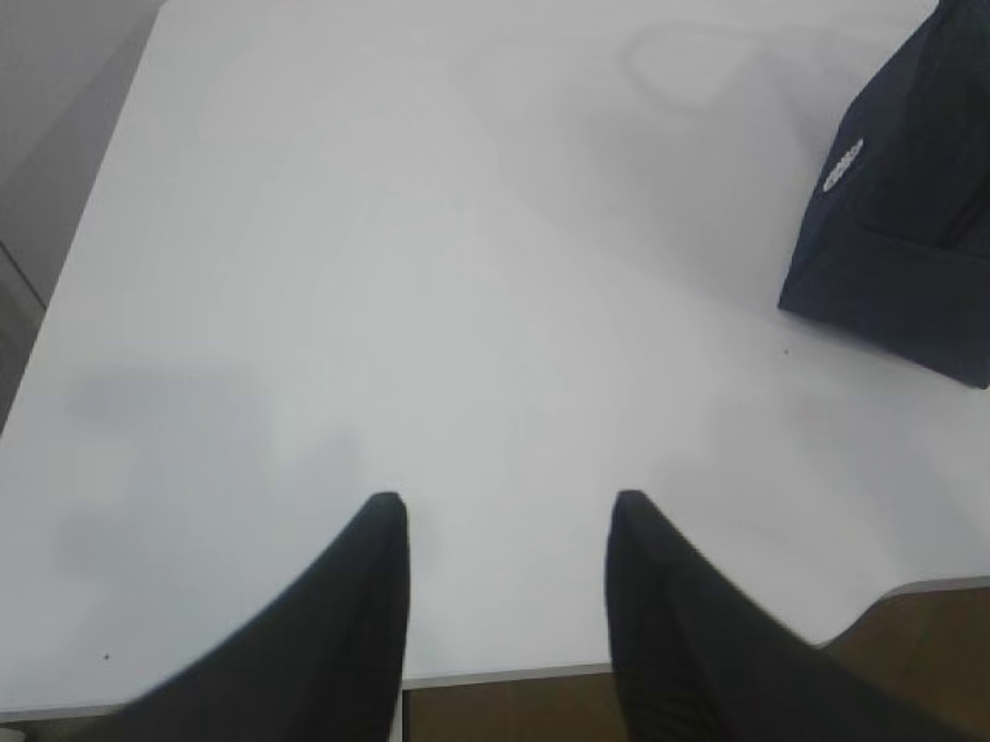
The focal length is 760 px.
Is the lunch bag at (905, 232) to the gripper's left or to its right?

Right

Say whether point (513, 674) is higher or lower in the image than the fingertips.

Lower

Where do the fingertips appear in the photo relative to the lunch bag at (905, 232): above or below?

Below

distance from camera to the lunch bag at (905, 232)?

37.6cm

